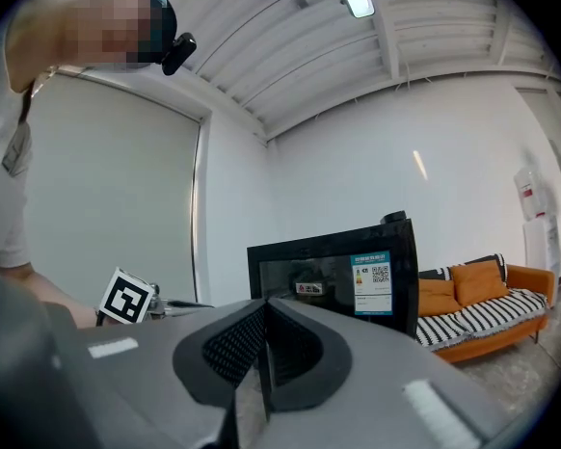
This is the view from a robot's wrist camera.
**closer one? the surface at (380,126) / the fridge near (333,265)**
the fridge near (333,265)

